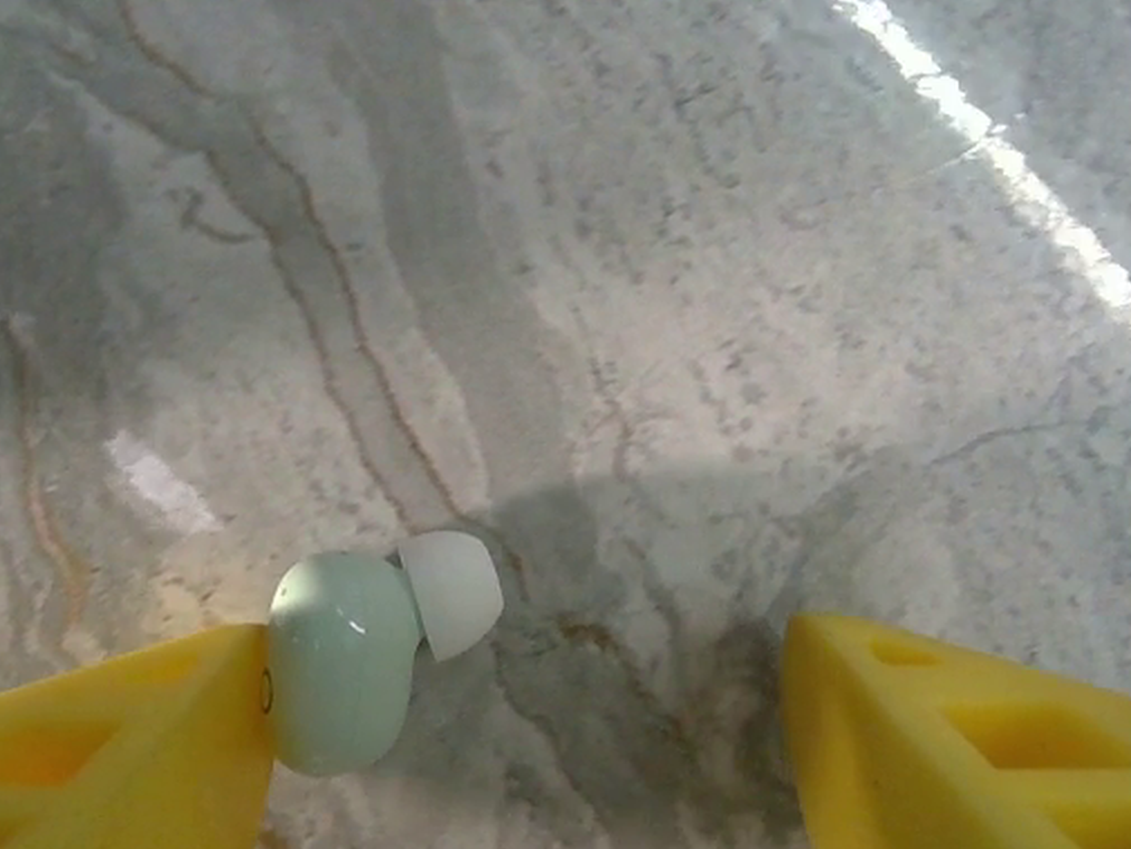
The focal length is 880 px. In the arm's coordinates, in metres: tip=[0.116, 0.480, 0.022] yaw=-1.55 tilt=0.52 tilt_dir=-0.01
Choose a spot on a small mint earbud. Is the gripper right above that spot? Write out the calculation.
Small mint earbud: pixel (341, 661)
Spot straight below the gripper: (531, 654)
Error right in the picture: about -0.019 m
Error up in the picture: about 0.002 m
Picture right, in the arm's axes = (cos(yaw), sin(yaw)) = (cos(-1.55), sin(-1.55)) = (0.021, -1.000)
Picture up, in the arm's axes = (-sin(yaw), cos(yaw)) = (1.000, 0.021)
Move = error right * picture right + error up * picture up = -0.019 * (0.021, -1.000) + 0.002 * (1.000, 0.021) = (0.002, 0.019) m
New position = tip + move = (0.116, 0.480) + (0.002, 0.019) = (0.118, 0.499) m
Distance to move = sqrt(0.002^2 + 0.019^2) = 0.019 m
Lined up (within 0.02 m)? 0.019 < 0.02, so yes
